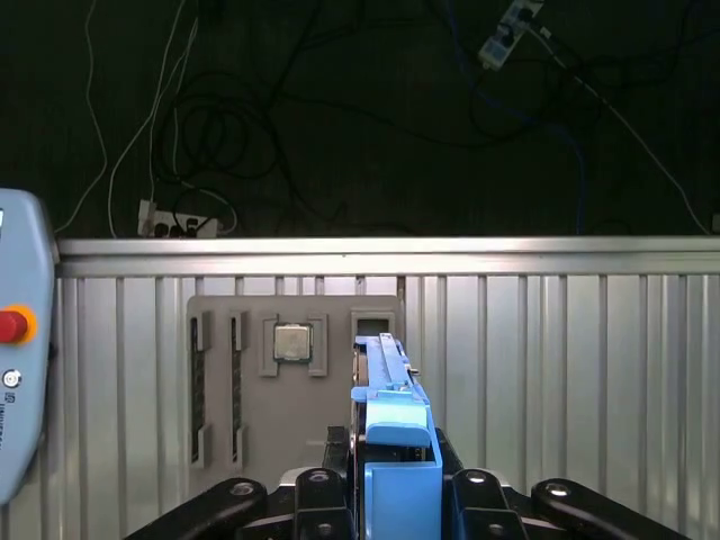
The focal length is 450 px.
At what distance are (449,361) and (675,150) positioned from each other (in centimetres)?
125.7

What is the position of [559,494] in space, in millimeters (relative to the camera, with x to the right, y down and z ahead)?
(46, 50, 101)

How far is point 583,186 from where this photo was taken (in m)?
1.276

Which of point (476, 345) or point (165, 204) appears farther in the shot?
point (165, 204)

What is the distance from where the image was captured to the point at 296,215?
127.3 cm

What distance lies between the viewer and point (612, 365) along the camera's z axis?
0.437m

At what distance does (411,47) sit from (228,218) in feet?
2.345

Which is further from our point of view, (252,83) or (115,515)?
(252,83)

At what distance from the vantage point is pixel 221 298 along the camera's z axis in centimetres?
43.0

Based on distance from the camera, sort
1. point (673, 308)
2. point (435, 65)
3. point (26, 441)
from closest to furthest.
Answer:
point (26, 441)
point (673, 308)
point (435, 65)

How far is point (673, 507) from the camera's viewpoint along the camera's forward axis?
0.438 m

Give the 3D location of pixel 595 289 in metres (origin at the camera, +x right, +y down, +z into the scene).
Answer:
(0.233, 0.013, 0.437)

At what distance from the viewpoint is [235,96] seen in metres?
1.273

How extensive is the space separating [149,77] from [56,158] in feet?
1.178

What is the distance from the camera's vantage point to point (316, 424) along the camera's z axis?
0.430 m

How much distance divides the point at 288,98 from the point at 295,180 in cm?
23.7

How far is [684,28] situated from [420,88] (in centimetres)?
77.3

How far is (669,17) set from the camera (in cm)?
125.6

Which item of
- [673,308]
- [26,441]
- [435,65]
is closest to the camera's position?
[26,441]

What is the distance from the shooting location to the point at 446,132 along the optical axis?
127.1cm

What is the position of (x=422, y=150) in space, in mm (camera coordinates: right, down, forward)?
(178, -361, 1272)

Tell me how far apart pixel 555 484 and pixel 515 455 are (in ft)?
1.227
